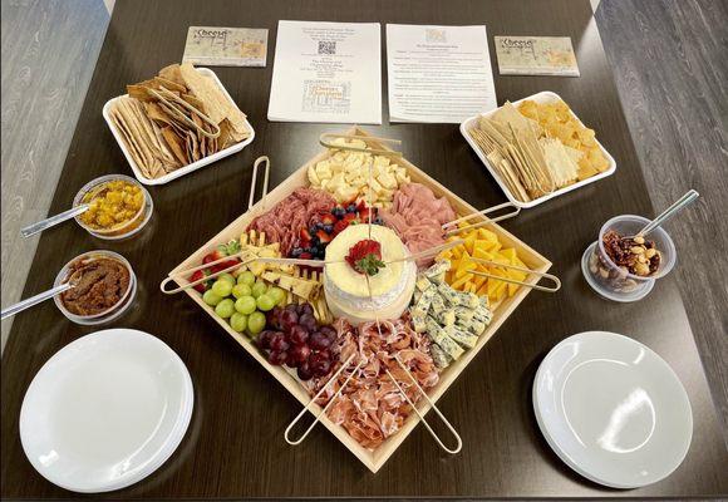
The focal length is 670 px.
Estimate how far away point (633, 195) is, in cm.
104.3
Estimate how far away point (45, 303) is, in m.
0.925
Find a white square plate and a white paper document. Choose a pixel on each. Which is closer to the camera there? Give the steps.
White square plate: at (188, 166), depth ≈ 100.0 cm
White paper document: at (326, 73), depth ≈ 114.4 cm
Compare the depths: 100.0 < 114.4
Closer to the camera: white square plate
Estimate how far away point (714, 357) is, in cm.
127.6
